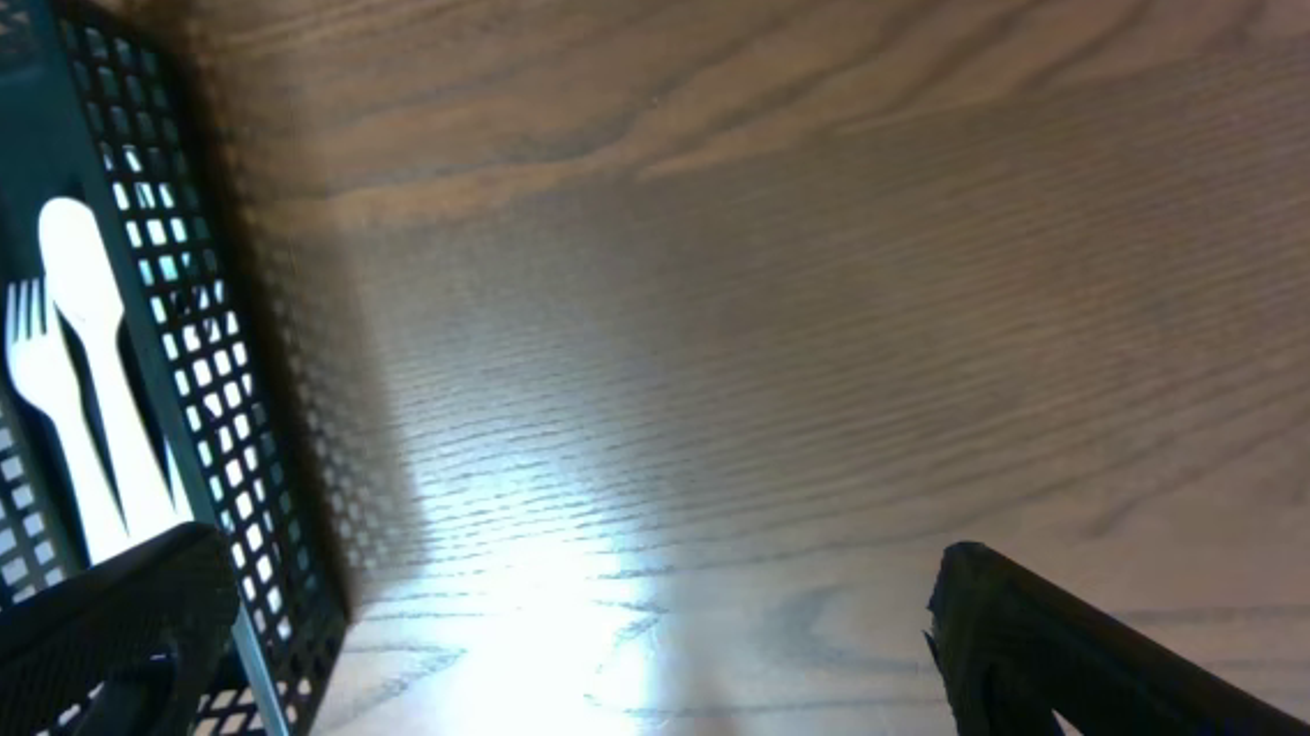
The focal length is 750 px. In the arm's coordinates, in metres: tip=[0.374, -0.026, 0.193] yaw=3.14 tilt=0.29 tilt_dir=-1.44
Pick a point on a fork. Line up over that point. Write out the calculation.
Fork: pixel (42, 374)
Where the gripper would land: (600, 332)
Offset right in the image ≈ -0.224 m
Offset up in the image ≈ -0.018 m
Image right, in the arm's axes = (cos(yaw), sin(yaw)) = (cos(3.14), sin(3.14)) = (-1.000, 0.002)
Image up, in the arm's axes = (-sin(yaw), cos(yaw)) = (-0.002, -1.000)
Move = offset right * image right + offset up * image up = -0.224 * (-1.000, 0.002) + (-0.018) * (-0.002, -1.000) = (0.224, 0.018) m
Goal = tip + move = (0.374, -0.026) + (0.224, 0.018) = (0.598, -0.008) m
Length of the move = sqrt(0.224^2 + 0.018^2) = 0.225 m
Lined up to begin with (within 0.02 m)? 0.225 >= 0.02, so no
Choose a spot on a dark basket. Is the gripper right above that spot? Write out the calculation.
Dark basket: pixel (17, 100)
Where the gripper would land: (600, 332)
Offset right in the image ≈ -0.228 m
Offset up in the image ≈ 0.090 m
Image right, in the arm's axes = (cos(yaw), sin(yaw)) = (cos(3.14), sin(3.14)) = (-1.000, 0.002)
Image up, in the arm's axes = (-sin(yaw), cos(yaw)) = (-0.002, -1.000)
Move = offset right * image right + offset up * image up = -0.228 * (-1.000, 0.002) + 0.090 * (-0.002, -1.000) = (0.228, -0.090) m
Goal = tip + move = (0.374, -0.026) + (0.228, -0.090) = (0.602, -0.116) m
Length of the move = sqrt(0.228^2 + (-0.090)^2) = 0.245 m
Lined up (within 0.02 m)? 0.245 >= 0.02, so no
